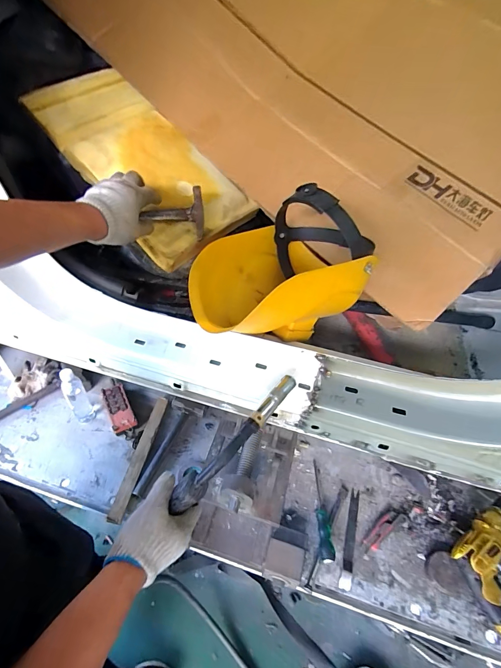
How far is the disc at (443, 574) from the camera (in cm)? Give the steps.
Edges: (429, 555), (463, 593)
Real span across the line of sight ≈ 11.6 cm
Span in pixels = √((463 - 429)² + (593 - 555)²) = 51 px
Focal length ≈ 340 px
Depth = focal length · real span / span in pixels = 340 · 11.6 / 51 = 77.3 cm
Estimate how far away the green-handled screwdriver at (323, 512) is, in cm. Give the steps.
Edges: (315, 460), (321, 562)
Real span across the line of sight ≈ 25.7 cm
Span in pixels = √((321 - 315)² + (562 - 460)²) = 102 px
Depth = focal length · real span / span in pixels = 340 · 25.7 / 102 = 85.7 cm
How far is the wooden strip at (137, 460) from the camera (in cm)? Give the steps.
Edges: (163, 397), (112, 523)
Real span across the line of sight ≈ 38.2 cm
Span in pixels = √((163 - 112)² + (523 - 397)²) = 136 px
Depth = focal length · real span / span in pixels = 340 · 38.2 / 136 = 95.5 cm
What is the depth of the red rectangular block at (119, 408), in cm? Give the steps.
Edges: (112, 383), (131, 430)
Real span across the line of sight ≈ 15.8 cm
Span in pixels = √((131 - 112)² + (430 - 383)²) = 51 px
Depth = focal length · real span / span in pixels = 340 · 15.8 / 51 = 105.3 cm
